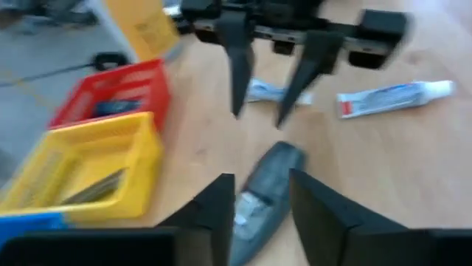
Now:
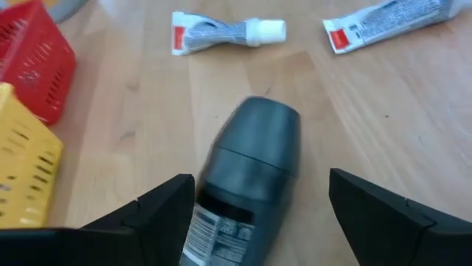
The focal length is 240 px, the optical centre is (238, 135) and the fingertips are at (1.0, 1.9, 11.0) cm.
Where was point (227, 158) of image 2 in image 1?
[262, 171]
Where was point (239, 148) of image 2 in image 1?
[269, 167]
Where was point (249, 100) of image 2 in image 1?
[278, 144]
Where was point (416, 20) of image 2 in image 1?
[397, 104]
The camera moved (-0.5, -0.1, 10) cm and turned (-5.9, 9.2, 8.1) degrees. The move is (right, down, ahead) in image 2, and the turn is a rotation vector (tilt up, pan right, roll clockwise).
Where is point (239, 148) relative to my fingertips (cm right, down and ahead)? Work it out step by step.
Same point in image 1: (269, 167)
Lens distortion: small
Without the rotation = (269, 167) rotated by (5.9, -9.2, -8.1) degrees = (233, 140)
Parallax in y = 140 - 148 = -8 px, too small to triangulate
Depth ≈ 10.8 cm
Right of the camera = (x - centre x) × depth / focal length = (239 - 238) × 10.8 / 240 = 0.0 cm
Down from the camera = (y - centre y) × depth / focal length = (148 - 135) × 10.8 / 240 = 0.6 cm
Offset = (right, down, depth) - fingertips = (0.0, 0.6, 10.8) - (1.0, 1.9, 11.0) = (-1.0, -1.3, -0.2) cm
Would the fingertips close on that exact spot? maybe
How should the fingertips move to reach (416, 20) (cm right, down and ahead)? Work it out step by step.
Same point in image 1: (397, 104)
Lens distortion: small
Without the rotation = (397, 104) rotated by (5.9, -9.2, -8.1) degrees = (342, 64)
Parallax in x = 342 - 416 = -74 px
Pixels from centre = 342 - 238 = 104 px
Depth = (focal length × move right - pixels from centre × move ahead) / parallax = (240 × (-0.5) - 104 × 10) / (-74) = (-120 - 1040) / (-74) = -1160 / (-74) = 15.7 cm
Right of the camera ≈ 11.8 cm
Down from the camera ≈ -7.6 cm
Offset = (right, down, depth) - fingertips = (11.8, -7.6, 15.7) - (1.0, 1.9, 11.0) = (10.8, -9.5, 4.7) cm
Would the fingertips close on that exact spot? no
